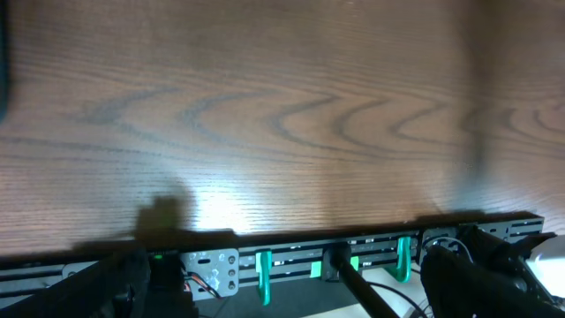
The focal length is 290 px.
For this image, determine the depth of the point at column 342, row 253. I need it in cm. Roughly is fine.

Its depth is about 42cm.

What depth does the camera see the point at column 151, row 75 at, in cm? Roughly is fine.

Somewhere near 34cm.

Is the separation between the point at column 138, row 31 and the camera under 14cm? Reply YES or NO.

NO.

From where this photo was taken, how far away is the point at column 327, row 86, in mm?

401mm.

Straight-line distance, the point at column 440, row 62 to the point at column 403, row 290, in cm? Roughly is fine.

About 39cm apart.

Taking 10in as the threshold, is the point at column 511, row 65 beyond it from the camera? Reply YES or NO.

YES.

